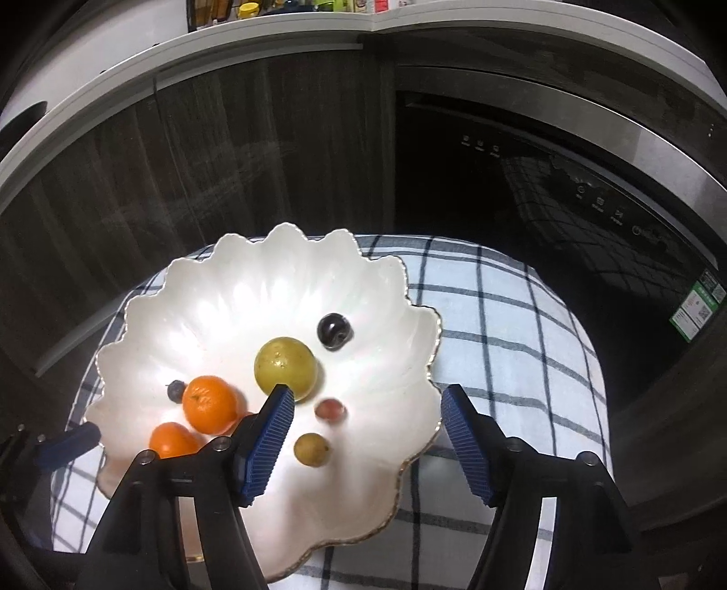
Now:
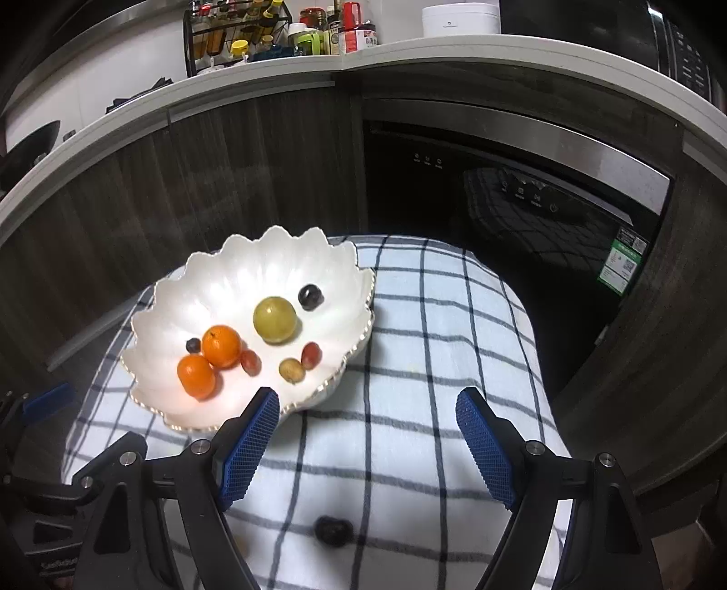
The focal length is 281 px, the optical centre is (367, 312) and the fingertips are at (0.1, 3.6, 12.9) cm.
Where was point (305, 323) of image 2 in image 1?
[329, 371]
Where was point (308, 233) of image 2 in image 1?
[332, 236]
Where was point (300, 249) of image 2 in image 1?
[319, 259]
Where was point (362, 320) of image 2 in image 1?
[423, 396]
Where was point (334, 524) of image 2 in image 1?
out of view
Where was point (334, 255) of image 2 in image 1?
[369, 274]
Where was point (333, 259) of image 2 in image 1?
[368, 279]
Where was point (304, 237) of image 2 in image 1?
[326, 241]
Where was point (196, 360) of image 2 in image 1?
[175, 434]
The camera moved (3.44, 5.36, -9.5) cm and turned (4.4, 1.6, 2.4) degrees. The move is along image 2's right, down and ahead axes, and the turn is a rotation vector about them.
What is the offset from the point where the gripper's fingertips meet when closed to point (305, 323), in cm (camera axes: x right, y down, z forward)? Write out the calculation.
In image 1: (329, 371)
Lens distortion: small
Corrected for the turn = (329, 371) rotated by (-4.4, -1.6, -2.4) degrees = (323, 396)
Shift in y = 396 - 323 = 73 px
Pixels from centre = 396 - 312 = 84 px
Depth = (focal length * move down - pixels from centre * move ahead) / shift = (281 * 5.36 - 84 * (-9.5)) / 73 = (1506.16 - (-798)) / 73 = 2304.16 / 73 = 31.6 cm
Right of the camera = (x - centre x) * depth / focal length = (305 - 367) * 31.6 / 281 = -7.0 cm
Down from the camera = (y - centre y) * depth / focal length = (323 - 312) * 31.6 / 281 = 1.2 cm
Offset = (right, down, depth) - fingertips = (-7.0, 1.2, 31.6) - (0.1, 3.6, 12.9) = (-7.1, -2.4, 18.7) cm
Is that point where the fingertips would close? no
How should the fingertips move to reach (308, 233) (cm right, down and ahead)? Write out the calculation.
In image 1: (332, 236)
Lens distortion: too large to triangulate
Depth ~ 34.6 cm
Right of the camera ~ -7.5 cm
Down from the camera ~ -10.3 cm
Offset = (right, down, depth) - fingertips = (-7.5, -10.3, 34.6) - (0.1, 3.6, 12.9) = (-7.6, -13.9, 21.7) cm
Is that point where the fingertips would close? no
